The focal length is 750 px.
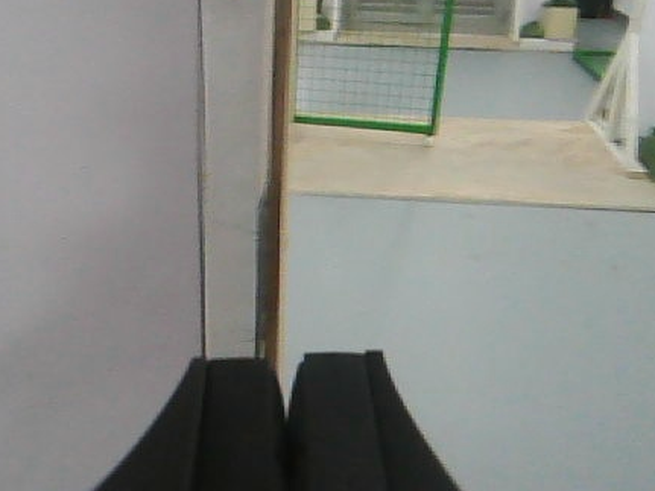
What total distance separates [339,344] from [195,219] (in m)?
1.739

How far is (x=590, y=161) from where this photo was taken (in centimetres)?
335.5

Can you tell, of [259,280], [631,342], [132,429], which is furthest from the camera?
[631,342]

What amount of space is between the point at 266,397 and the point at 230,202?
0.993 ft

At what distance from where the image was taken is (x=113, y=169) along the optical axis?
0.395 meters

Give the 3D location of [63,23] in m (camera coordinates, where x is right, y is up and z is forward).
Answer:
(-0.130, 0.109, 0.359)

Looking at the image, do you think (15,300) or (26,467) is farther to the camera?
(26,467)

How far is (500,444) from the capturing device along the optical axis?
1.820 metres

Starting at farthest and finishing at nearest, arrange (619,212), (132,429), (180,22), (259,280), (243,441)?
(619,212) → (132,429) → (259,280) → (180,22) → (243,441)

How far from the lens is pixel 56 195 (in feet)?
1.318

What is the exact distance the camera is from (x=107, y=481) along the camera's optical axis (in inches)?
3.55

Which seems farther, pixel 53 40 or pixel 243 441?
pixel 53 40

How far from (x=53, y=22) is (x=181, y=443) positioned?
318 mm

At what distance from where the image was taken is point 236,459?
0.311 feet

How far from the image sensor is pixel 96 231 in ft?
1.353

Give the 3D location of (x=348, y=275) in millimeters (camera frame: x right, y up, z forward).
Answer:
(69, -99, 2453)

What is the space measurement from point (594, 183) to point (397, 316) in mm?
1340

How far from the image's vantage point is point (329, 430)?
0.099 m

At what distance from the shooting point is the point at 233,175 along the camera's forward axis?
39.6 centimetres

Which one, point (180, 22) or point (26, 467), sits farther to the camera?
point (26, 467)

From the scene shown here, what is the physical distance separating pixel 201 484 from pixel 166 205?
328 mm

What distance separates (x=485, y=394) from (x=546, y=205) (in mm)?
1221

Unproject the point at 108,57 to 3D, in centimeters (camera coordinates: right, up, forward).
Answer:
(-10.9, 9.4, 36.7)
